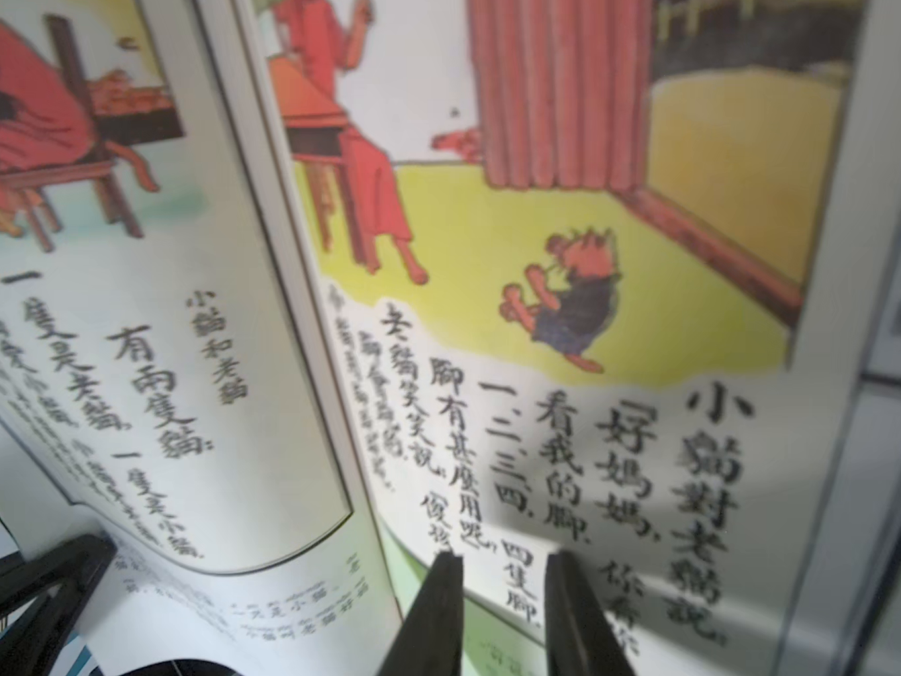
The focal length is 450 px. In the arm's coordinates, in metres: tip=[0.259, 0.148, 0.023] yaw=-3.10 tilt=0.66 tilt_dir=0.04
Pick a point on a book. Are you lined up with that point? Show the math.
Book: at (395, 250)
Going straight down, the gripper lands at: (520, 554)
Gap right in the image ~ -0.026 m
Gap up in the image ~ 0.062 m
Image right, in the arm's axes = (cos(yaw), sin(yaw)) = (cos(-3.10), sin(-3.10)) = (-0.999, -0.042)
Image up, in the arm's axes = (-sin(yaw), cos(yaw)) = (0.042, -0.999)
Move = gap right * image right + gap up * image up = -0.026 * (-0.999, -0.042) + 0.062 * (0.042, -0.999) = (0.029, -0.061) m
New position = tip + move = (0.259, 0.148) + (0.029, -0.061) = (0.288, 0.087) m
Length of the move = sqrt(0.029**2 + (-0.061)**2) = 0.068 m
Lined up (within 0.02 m)? 0.068 >= 0.02, so no
